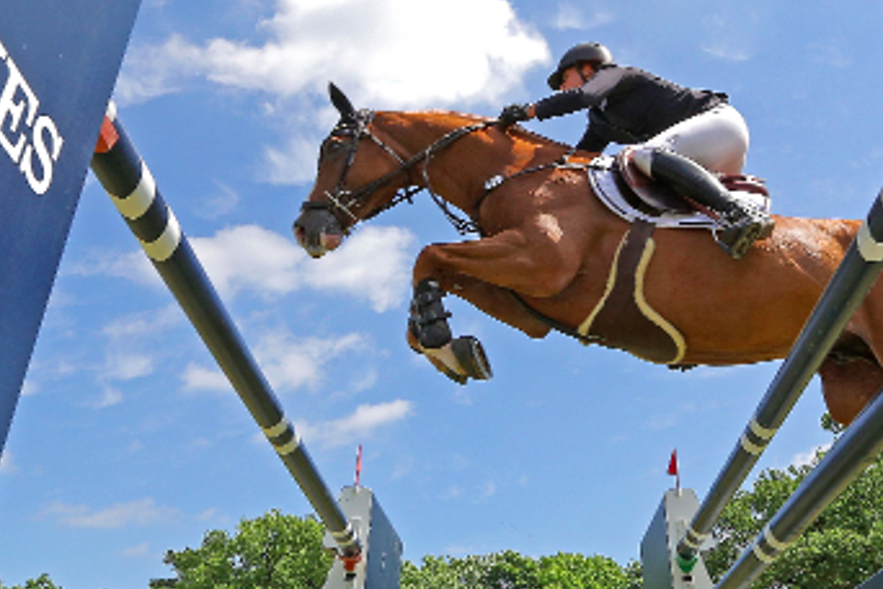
**From the image, estimate how long the black riding boot @ (713, 200) really is.
A) 0.9 metres B) 0.2 metres C) 0.4 metres D) 0.1 metres**
C)

**What is the depth value of the black riding boot @ (713, 200)?
A) 3.6 metres B) 5.3 metres**
A)

**The horse @ (675, 275) — depth?
A) 3.6 metres B) 1.9 metres**
A)

